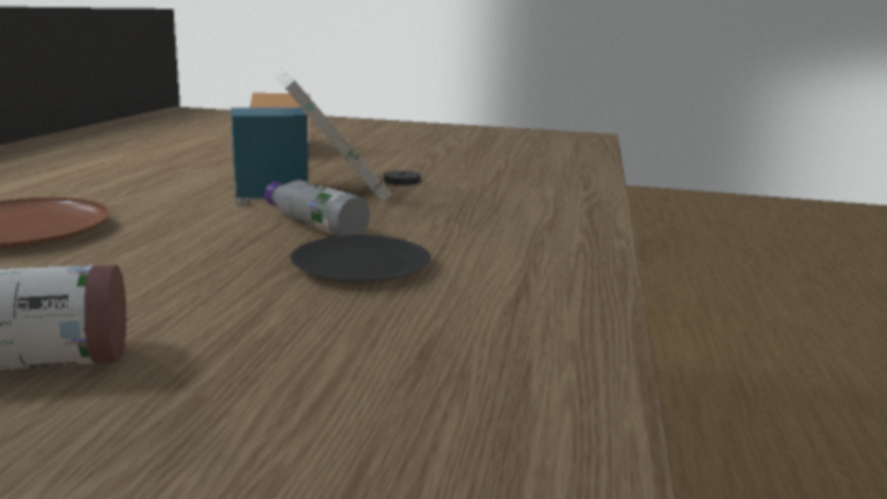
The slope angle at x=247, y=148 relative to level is 90 degrees.
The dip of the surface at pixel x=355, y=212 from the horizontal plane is 90 degrees.
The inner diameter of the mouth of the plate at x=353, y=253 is 5.3 inches.
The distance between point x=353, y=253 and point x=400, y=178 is 13.0 inches.
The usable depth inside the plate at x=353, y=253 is 0.3 inches.
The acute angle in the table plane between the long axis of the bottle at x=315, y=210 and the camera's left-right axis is 41 degrees.
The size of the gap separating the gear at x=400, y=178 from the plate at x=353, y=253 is 11.2 inches.
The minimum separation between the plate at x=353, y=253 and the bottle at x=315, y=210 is 0.3 inches.
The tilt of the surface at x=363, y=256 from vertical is 89 degrees.
